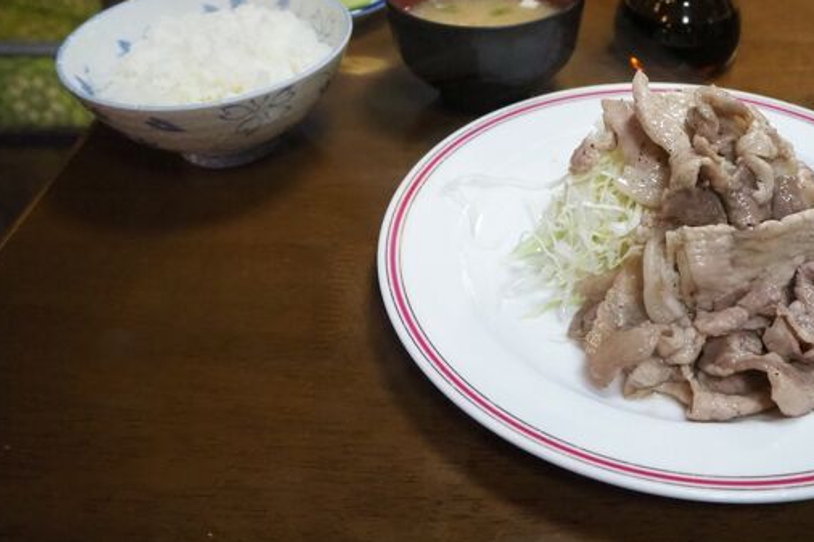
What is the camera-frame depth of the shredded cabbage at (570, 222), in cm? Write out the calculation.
Edge pixels: (616, 153), (516, 259)
Real size across the view ≈ 7.0 cm
Size in pixels = √((616 - 516)² + (259 - 153)²) = 146 px
Focal length ≈ 780 px
Distance = focal length · real size / size in pixels = 780 · 7.0 / 146 = 37.4 cm
